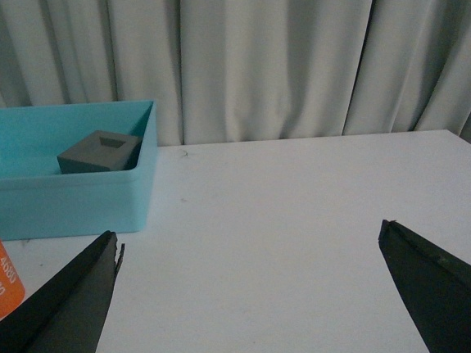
the blue box seen at 89,203 separation from fingertips: 35 cm
the square-recess cube seen at 104,151 lateral side: left
gripper advance to level with the square-recess cube seen at 104,151: 33 cm
